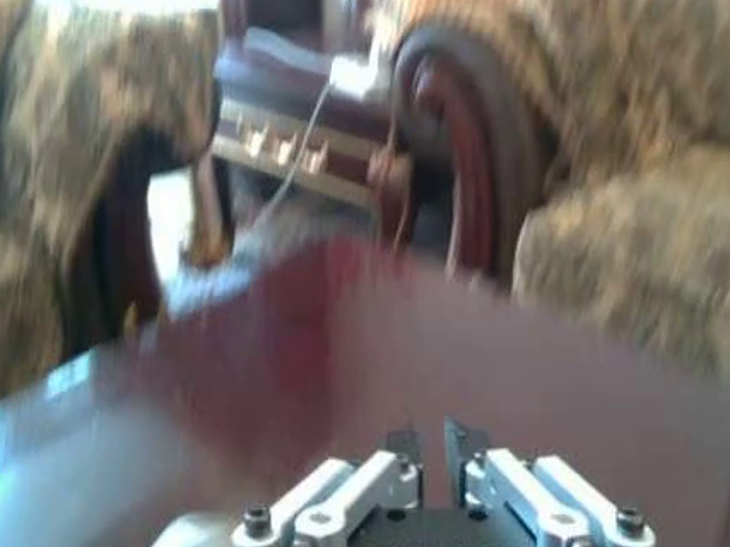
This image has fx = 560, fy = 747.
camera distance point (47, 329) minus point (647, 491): 446 mm
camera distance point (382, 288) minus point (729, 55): -589 mm
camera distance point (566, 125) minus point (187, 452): 605 mm
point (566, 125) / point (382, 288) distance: 585 mm
